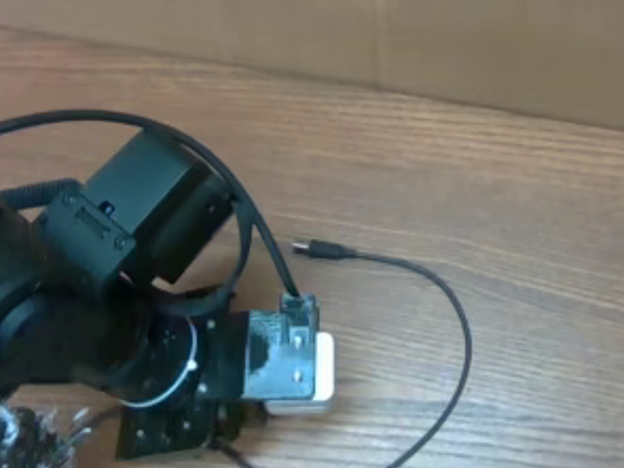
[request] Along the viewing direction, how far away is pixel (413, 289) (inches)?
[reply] 21.1 inches
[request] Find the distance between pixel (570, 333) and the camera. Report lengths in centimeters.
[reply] 50.3 centimeters
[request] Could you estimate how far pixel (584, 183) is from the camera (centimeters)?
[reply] 55.3 centimeters
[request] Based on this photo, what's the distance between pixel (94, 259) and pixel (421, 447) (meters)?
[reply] 0.270 meters
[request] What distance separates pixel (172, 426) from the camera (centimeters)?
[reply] 41.6 centimeters
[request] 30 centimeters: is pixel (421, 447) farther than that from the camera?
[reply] Yes
